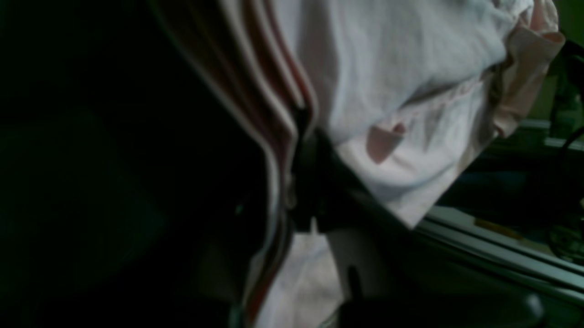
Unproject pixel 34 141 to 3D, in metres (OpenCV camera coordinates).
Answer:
(-0.069, -0.007, 0.064)

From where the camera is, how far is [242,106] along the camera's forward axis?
0.090 metres

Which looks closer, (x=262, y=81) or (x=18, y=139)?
(x=18, y=139)

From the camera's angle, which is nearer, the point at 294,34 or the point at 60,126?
the point at 60,126

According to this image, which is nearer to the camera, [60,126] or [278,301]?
[60,126]

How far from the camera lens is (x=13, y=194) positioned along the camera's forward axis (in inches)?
2.48

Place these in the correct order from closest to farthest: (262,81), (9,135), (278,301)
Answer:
(9,135) → (262,81) → (278,301)

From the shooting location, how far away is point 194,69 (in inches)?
3.13

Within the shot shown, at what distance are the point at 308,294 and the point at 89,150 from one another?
0.138 metres

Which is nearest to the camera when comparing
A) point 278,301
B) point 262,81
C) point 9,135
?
point 9,135

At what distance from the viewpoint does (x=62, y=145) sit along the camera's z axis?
0.212 feet

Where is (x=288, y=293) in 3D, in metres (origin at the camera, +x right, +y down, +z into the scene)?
(-0.005, 0.074, 0.143)

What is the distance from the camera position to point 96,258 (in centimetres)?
7.4

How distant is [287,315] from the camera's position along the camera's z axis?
146mm

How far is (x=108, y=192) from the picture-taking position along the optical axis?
0.073 m

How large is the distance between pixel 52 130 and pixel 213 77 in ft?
0.151

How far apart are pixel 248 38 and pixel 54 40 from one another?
5.1 cm

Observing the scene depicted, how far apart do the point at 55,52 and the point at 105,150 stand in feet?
0.089

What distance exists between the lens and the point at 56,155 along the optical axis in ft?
0.214

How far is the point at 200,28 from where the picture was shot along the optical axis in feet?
0.251

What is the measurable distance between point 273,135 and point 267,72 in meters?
0.023

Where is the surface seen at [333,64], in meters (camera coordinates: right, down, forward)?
(0.016, -0.044, 0.107)
